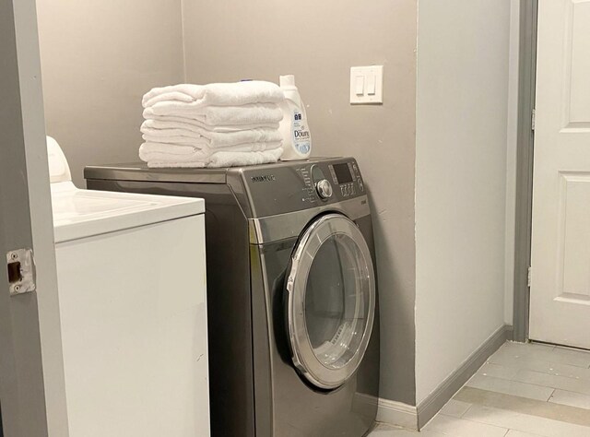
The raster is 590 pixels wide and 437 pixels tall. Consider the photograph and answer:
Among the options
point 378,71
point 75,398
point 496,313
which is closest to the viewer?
point 75,398

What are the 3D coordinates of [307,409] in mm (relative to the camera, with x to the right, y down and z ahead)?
(35, 544, 1787)

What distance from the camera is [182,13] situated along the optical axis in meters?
2.53

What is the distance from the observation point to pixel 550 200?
113 inches

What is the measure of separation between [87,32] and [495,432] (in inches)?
77.1

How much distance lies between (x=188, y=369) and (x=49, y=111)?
1.05 m

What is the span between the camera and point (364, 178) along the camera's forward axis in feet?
7.13

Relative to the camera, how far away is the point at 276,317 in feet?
5.44

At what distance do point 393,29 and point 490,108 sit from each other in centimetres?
86

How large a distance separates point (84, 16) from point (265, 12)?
2.09 ft

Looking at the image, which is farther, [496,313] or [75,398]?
[496,313]

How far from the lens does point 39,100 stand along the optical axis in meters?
0.76

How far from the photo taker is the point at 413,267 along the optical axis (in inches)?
83.6

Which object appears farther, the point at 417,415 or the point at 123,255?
the point at 417,415

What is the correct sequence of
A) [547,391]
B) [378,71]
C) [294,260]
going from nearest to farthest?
[294,260] → [378,71] → [547,391]

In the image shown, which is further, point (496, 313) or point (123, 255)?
point (496, 313)

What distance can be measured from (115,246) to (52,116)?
0.96m

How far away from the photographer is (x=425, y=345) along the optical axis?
7.29 feet

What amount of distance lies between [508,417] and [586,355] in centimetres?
82

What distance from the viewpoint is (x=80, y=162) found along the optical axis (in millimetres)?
2189

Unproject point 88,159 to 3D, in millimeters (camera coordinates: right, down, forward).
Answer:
(-731, -210, 2221)

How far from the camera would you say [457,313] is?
2.51 meters

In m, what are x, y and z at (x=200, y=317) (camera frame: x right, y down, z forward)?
(-0.23, 0.24, 1.54)
